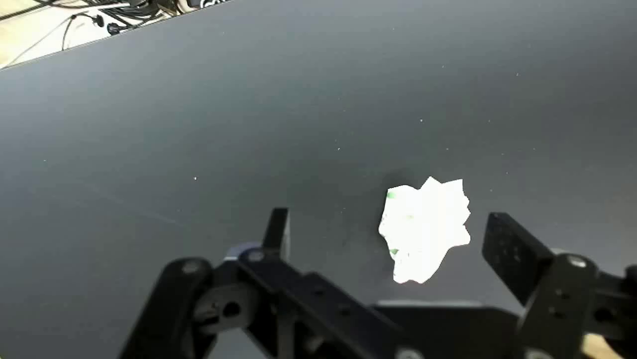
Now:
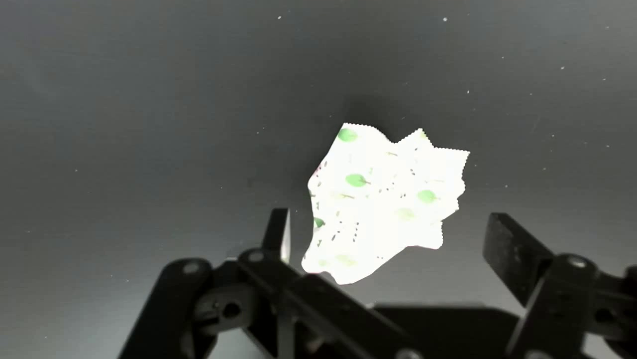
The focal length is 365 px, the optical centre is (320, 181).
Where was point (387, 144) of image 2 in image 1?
[416, 192]
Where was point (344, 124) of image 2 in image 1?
[389, 189]
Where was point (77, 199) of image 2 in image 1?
hidden
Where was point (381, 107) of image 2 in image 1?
[405, 173]
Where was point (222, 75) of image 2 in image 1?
[315, 186]
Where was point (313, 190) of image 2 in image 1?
[382, 233]
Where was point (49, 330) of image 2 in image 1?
out of view
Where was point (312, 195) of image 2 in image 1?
[384, 236]
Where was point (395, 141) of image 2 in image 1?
[419, 188]
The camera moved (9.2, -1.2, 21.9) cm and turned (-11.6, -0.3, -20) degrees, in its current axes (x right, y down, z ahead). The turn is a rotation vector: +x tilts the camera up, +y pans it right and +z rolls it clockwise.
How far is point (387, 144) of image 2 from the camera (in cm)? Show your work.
Match in image 1: (416, 192)
Lens distortion: small
Corrected for the turn = (416, 192) rotated by (11.6, 0.3, 20) degrees = (422, 152)
Shift in x = 422 - 387 = 35 px
Pixels from centre = 422 - 320 = 102 px
Depth = (focal length × move right - pixels from centre × move ahead) / shift = (365 × 9.2 - 102 × 21.9) / 35 = (3358 - 2233.8) / 35 = 1124.2 / 35 = 32.1 cm
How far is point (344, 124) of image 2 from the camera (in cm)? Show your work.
Match in image 1: (389, 189)
Lens distortion: small
Corrected for the turn = (389, 189) rotated by (11.6, 0.3, 20) degrees = (398, 140)
Shift in x = 398 - 344 = 54 px
Pixels from centre = 398 - 320 = 78 px
Depth = (focal length × move right - pixels from centre × move ahead) / shift = (365 × 9.2 - 78 × 21.9) / 54 = (3358 - 1708.2) / 54 = 1649.8 / 54 = 30.6 cm
